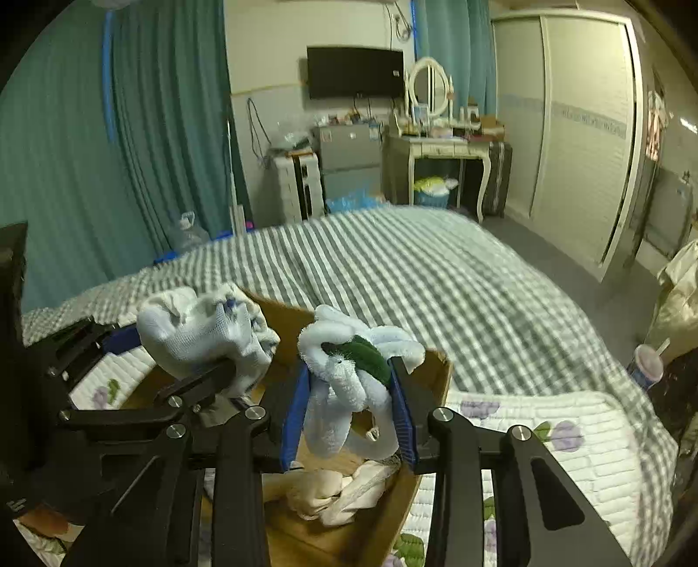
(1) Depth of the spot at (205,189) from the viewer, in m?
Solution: 1.73 metres.
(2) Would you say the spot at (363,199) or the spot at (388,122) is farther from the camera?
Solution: The spot at (388,122).
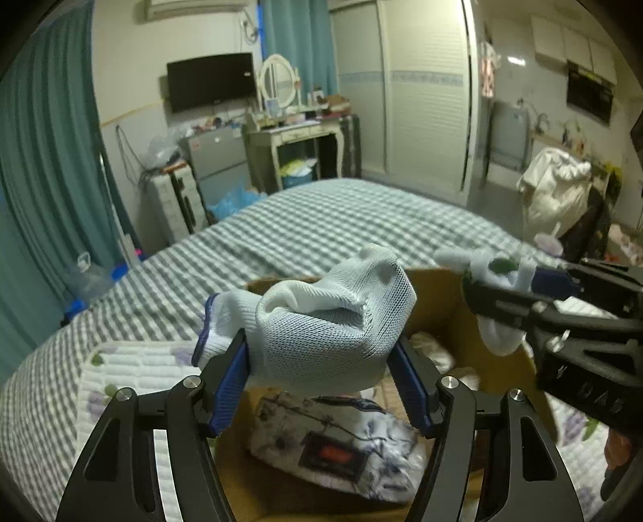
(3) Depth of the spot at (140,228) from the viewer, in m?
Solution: 1.53 metres.
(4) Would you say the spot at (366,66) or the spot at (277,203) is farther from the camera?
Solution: The spot at (366,66).
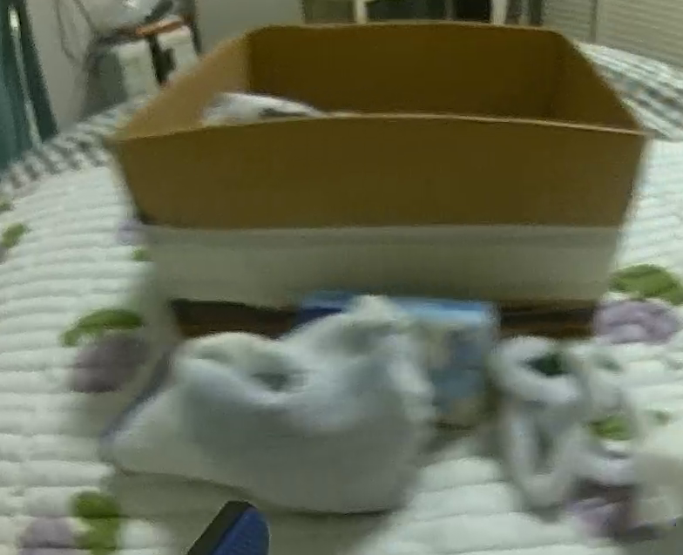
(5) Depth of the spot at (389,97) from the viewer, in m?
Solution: 0.36 metres.
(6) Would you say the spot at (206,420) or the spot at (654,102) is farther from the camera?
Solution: The spot at (654,102).
